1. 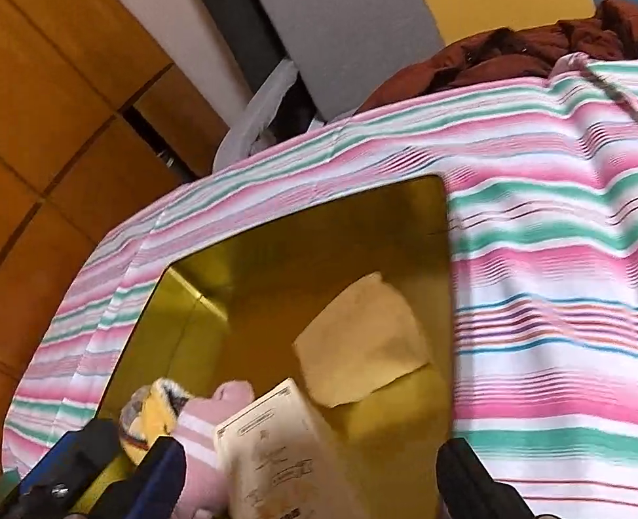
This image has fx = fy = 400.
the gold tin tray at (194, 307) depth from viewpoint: 15.0 inches
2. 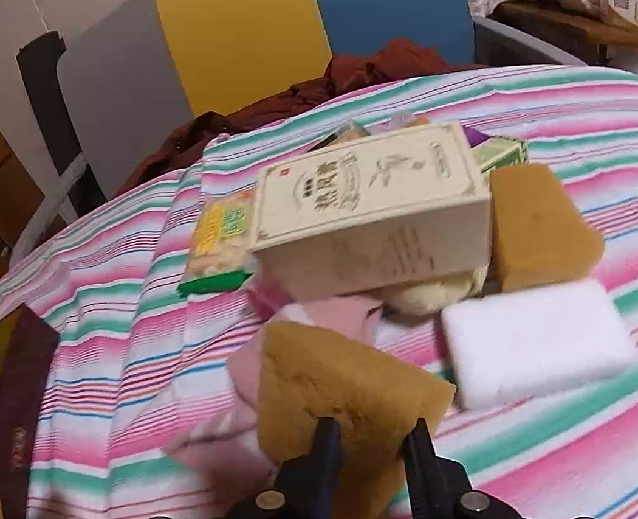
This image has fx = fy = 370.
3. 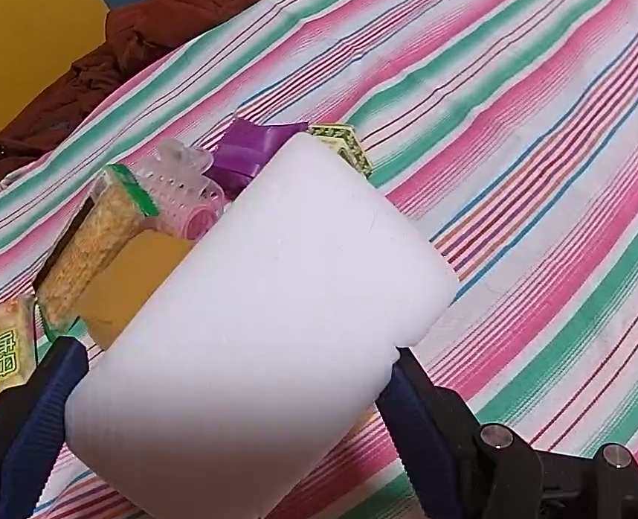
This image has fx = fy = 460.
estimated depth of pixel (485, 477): 2.9 inches
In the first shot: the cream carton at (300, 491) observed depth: 5.5 inches
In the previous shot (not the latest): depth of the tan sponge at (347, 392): 4.5 inches
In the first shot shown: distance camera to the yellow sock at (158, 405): 9.2 inches
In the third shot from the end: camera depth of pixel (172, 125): 46.7 inches
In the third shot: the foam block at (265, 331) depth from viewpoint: 3.8 inches
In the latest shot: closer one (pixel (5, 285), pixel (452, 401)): pixel (452, 401)
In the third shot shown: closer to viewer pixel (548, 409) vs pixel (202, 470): pixel (202, 470)
